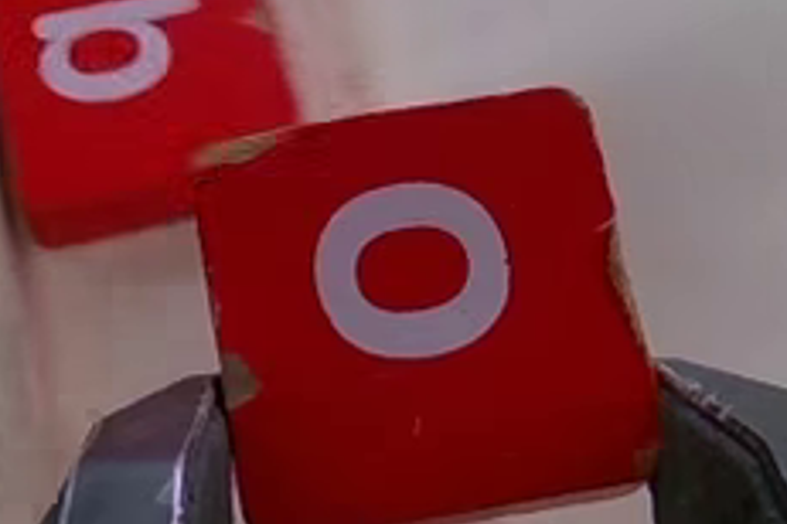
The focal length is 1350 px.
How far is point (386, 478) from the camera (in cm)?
9.6
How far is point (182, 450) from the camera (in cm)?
8.6
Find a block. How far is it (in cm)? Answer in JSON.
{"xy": [434, 355], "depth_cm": 9.8}
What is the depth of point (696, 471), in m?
0.088
